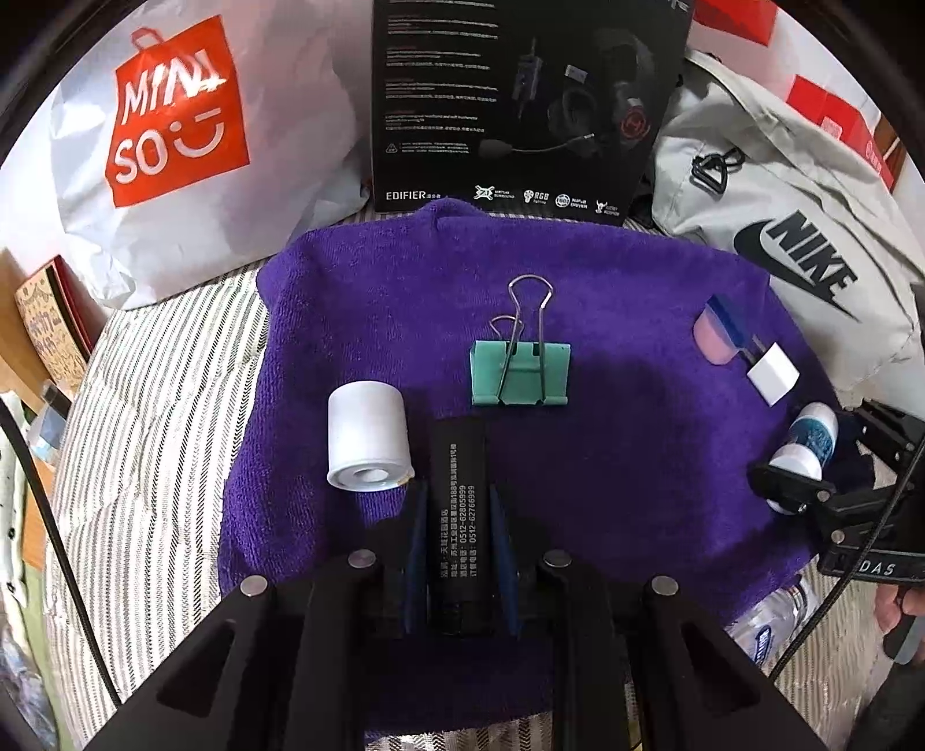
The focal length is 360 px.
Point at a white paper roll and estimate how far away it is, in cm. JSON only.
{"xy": [367, 428], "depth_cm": 11.0}
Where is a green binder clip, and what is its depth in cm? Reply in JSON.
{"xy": [512, 371], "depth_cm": 14.3}
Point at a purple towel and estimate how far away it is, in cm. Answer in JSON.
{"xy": [634, 473], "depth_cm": 13.7}
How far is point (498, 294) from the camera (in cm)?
18.1
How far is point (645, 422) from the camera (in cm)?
15.1
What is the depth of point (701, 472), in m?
0.139
